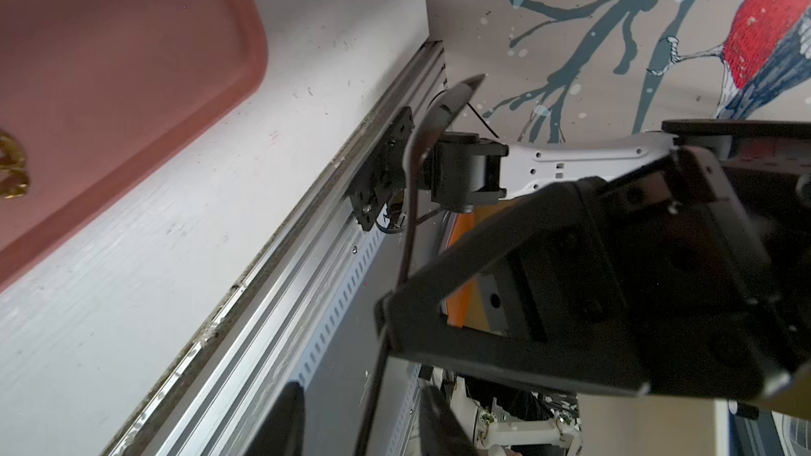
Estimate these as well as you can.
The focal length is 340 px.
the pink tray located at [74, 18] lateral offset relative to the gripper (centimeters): left by 14
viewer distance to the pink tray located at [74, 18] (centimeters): 16
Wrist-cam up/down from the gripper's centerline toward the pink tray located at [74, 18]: up
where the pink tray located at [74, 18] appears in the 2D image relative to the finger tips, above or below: above
